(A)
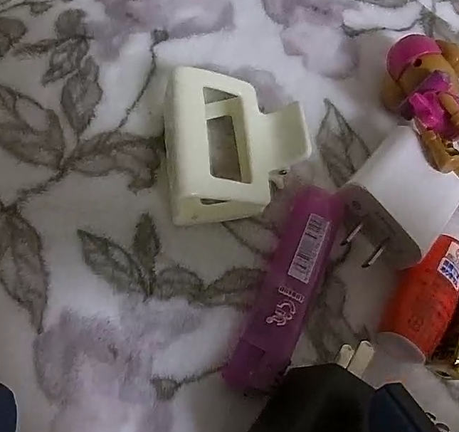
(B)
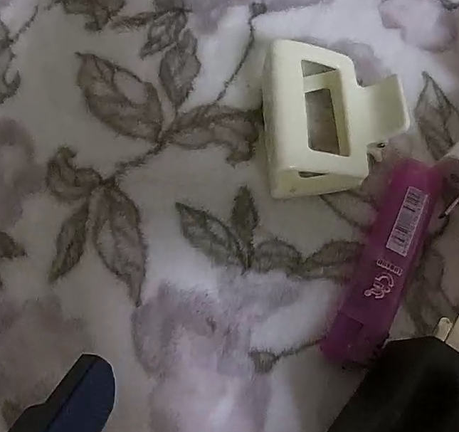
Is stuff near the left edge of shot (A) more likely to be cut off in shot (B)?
no
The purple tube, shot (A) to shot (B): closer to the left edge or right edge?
right edge
